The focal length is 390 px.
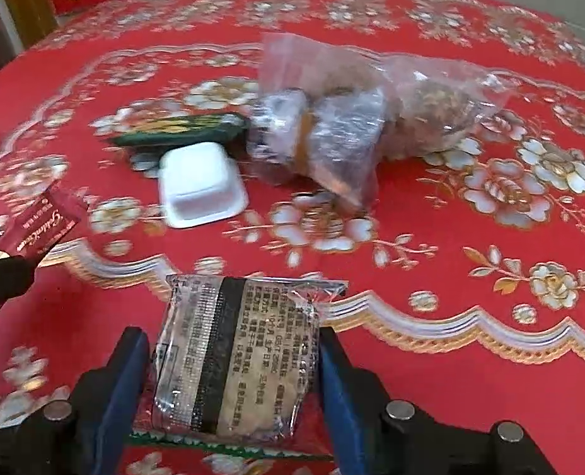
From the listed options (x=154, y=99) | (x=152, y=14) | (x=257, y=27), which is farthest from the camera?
(x=152, y=14)

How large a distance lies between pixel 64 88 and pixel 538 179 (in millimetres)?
415

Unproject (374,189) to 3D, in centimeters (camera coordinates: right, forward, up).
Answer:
(4.1, 18.7, 2.3)

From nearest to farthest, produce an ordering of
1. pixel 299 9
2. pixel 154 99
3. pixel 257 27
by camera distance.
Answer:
pixel 154 99 → pixel 257 27 → pixel 299 9

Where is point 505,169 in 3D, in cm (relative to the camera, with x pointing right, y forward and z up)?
(13.5, 21.5, 4.1)

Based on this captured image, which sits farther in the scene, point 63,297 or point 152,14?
point 152,14

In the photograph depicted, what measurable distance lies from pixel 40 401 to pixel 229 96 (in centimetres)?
23.9

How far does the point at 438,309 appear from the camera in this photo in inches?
6.21

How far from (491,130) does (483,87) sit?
0.07 meters

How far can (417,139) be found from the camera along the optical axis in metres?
0.20

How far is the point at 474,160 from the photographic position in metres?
0.22

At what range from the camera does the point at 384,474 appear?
6.5cm

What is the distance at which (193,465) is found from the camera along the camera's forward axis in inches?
4.64

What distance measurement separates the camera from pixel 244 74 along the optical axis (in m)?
0.30

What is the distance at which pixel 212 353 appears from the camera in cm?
10.4

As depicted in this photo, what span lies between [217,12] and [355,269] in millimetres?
410

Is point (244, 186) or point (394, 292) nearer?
point (394, 292)

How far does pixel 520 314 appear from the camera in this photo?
15.3cm

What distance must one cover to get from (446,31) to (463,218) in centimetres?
29.2

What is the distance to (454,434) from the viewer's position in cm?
7.4

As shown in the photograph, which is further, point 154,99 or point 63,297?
point 154,99

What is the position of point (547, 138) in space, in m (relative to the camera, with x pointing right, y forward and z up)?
(0.193, 0.237, 0.071)

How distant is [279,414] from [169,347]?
37 millimetres
